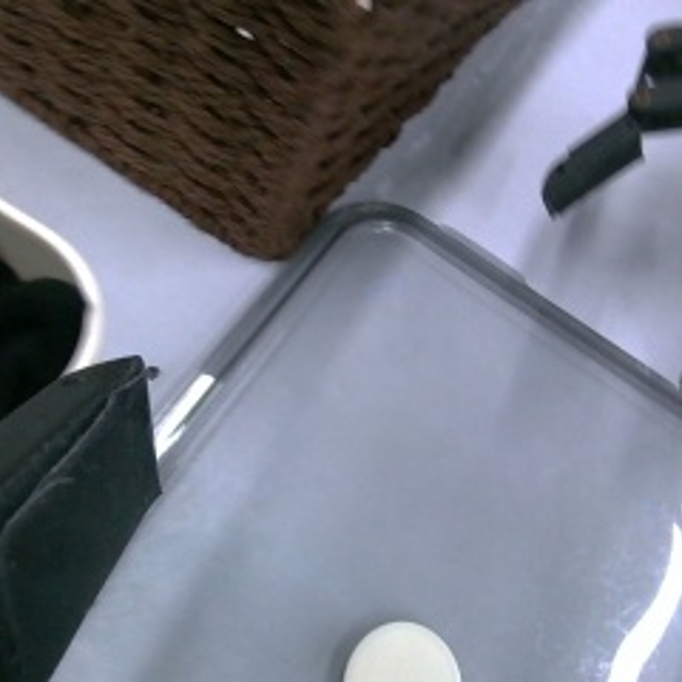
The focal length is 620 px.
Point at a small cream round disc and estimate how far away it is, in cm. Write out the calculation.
Position in the image: (402, 655)
Endpoints: (353, 652), (450, 652)
Size in pixels = 450 − 353 = 97 px
True size ≈ 2.9 cm
Distance from the camera = focal length × true size ÷ size in pixels = 620 × 2.9 ÷ 97 = 18.5 cm
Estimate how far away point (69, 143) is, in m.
0.220
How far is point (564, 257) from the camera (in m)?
0.267
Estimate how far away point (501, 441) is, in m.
0.219
